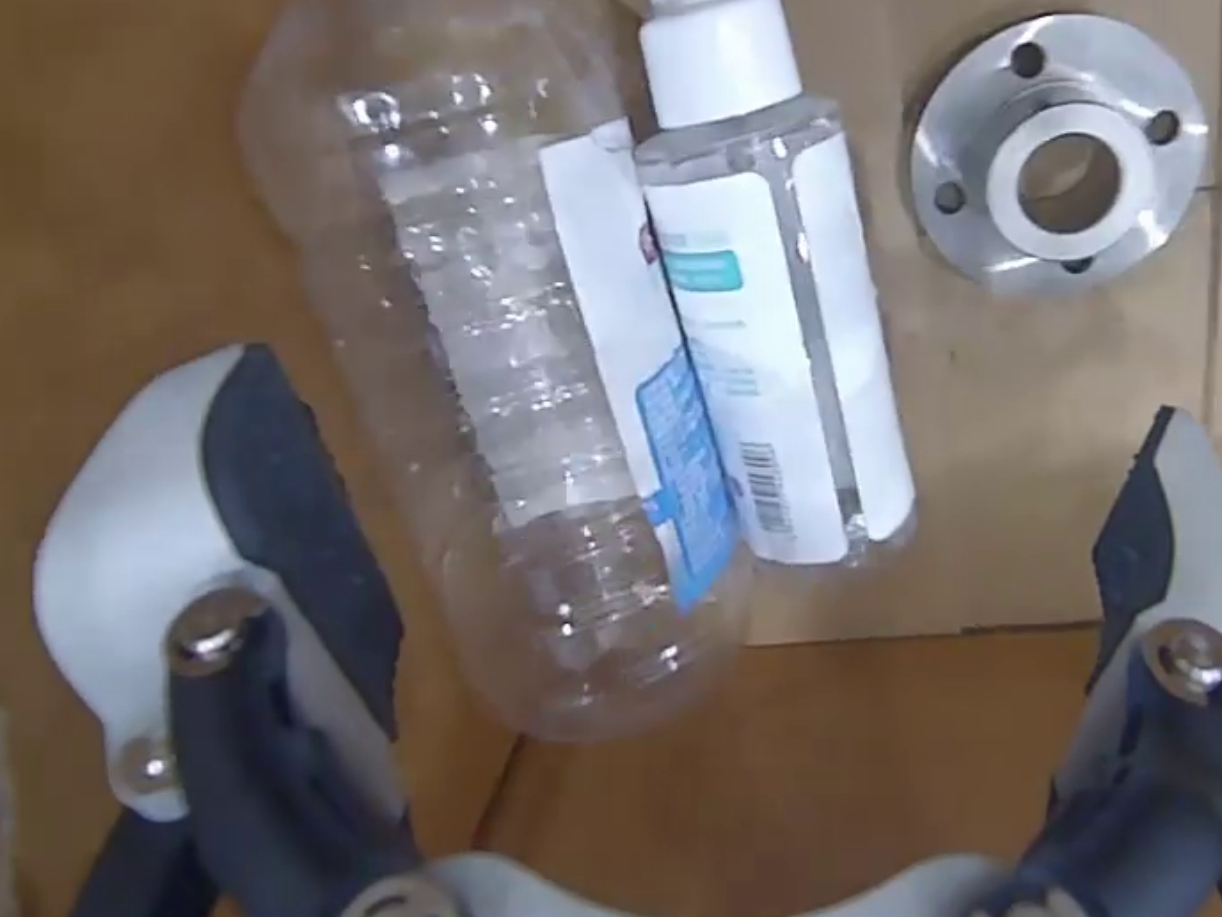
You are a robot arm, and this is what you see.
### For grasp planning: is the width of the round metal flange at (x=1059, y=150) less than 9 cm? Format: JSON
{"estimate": true}

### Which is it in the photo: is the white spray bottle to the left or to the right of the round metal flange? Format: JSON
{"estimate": "left"}

